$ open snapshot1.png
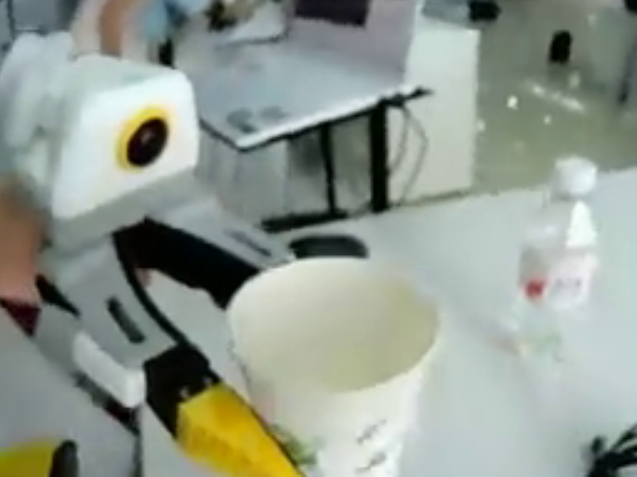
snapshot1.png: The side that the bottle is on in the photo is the right.
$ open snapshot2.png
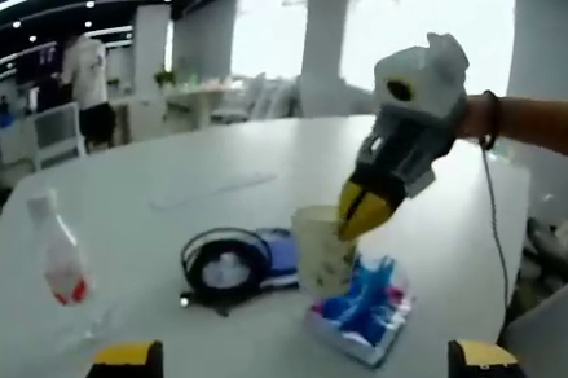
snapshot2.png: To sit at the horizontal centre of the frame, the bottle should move right.
